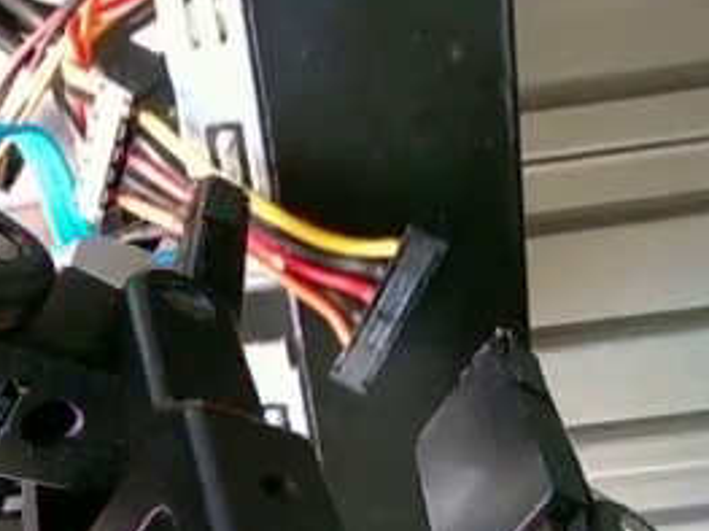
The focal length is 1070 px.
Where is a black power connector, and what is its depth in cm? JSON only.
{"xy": [378, 303], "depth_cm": 14.6}
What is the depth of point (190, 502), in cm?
8.7
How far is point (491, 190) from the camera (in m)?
0.153
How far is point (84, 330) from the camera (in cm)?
11.2
